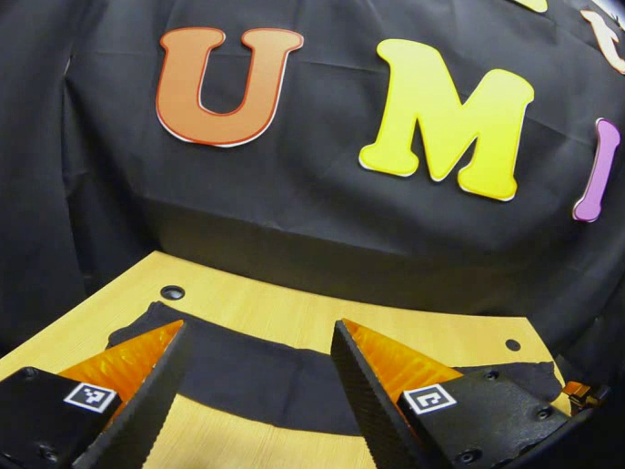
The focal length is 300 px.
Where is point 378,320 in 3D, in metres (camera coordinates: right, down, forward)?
(0.159, 0.227, 0.645)

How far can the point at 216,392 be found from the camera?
1.256 ft

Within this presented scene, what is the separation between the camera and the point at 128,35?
1.398 ft

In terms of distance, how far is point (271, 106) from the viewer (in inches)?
19.74

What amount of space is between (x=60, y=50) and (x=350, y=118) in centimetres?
76.9

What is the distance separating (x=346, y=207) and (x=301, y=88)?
274 millimetres

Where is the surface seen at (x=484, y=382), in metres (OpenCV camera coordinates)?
(0.062, 0.059, 0.076)

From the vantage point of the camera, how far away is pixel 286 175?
548 millimetres

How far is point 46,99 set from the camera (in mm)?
421

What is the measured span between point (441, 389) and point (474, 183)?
546mm

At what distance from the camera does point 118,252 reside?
0.70 m

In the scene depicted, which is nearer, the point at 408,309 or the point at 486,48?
the point at 486,48

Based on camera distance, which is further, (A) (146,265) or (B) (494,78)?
(A) (146,265)

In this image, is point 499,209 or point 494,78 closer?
point 494,78

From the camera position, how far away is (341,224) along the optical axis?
57.5cm

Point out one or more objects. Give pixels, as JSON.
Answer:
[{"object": "wooden table", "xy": [255, 468]}]

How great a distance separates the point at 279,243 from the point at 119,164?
0.43 meters

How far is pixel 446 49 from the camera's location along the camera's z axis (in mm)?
410
